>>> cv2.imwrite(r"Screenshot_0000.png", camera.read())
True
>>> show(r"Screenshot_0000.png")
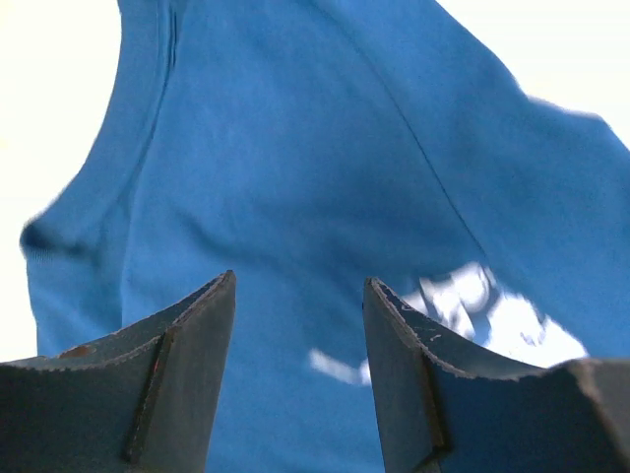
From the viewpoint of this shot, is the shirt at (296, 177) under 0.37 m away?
yes
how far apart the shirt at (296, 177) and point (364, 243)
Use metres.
0.055 m
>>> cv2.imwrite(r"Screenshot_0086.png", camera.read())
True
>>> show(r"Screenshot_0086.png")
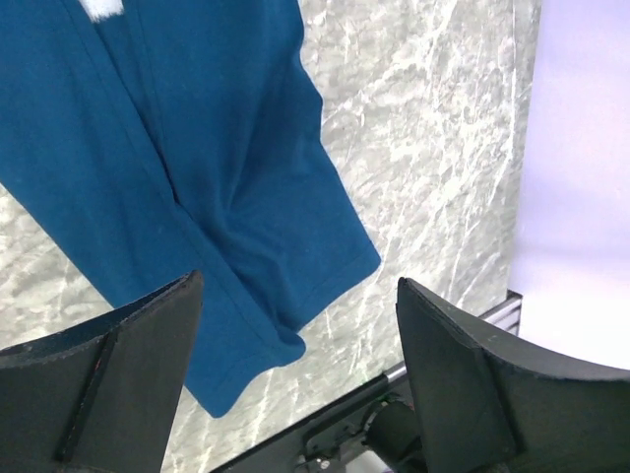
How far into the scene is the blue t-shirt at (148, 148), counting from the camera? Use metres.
0.234 m
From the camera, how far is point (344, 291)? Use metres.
0.353 m
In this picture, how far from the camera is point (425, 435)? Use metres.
0.109 m
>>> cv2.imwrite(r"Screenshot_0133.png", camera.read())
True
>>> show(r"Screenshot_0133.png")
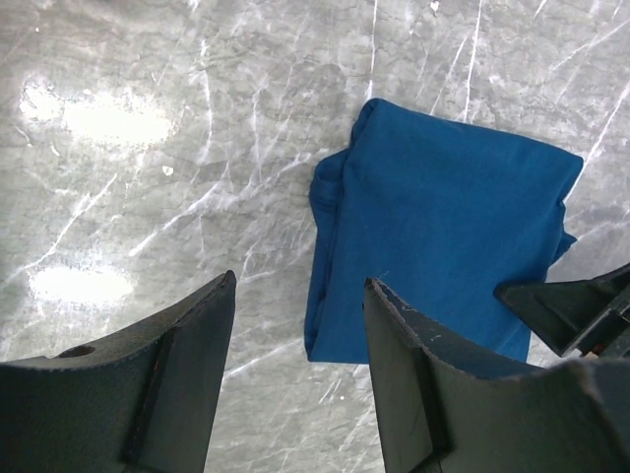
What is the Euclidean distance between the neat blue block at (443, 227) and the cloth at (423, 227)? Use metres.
0.019 m
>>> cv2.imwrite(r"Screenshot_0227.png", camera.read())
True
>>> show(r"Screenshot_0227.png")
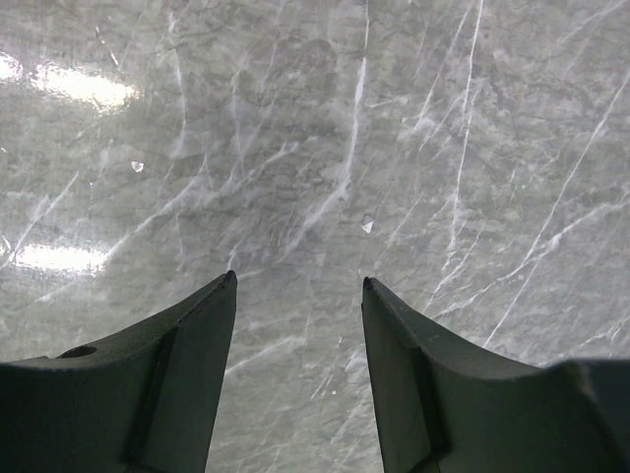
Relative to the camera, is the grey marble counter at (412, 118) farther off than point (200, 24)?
yes
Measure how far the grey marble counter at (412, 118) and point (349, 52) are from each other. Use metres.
0.073 m
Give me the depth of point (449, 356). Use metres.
0.075 m
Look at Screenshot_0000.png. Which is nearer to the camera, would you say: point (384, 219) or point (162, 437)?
point (162, 437)
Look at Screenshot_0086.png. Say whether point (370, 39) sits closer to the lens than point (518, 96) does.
yes
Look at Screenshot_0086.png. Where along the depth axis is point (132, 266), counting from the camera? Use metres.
0.243 m
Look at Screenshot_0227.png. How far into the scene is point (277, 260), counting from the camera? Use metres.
0.297 m
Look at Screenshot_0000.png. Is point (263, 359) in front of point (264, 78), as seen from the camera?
no
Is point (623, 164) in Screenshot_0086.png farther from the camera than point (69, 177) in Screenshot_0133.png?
yes
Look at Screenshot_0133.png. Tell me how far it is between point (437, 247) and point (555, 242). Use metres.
0.128 m
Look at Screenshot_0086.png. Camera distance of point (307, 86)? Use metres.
0.274 m
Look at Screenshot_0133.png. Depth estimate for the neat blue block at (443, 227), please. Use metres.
0.328 m
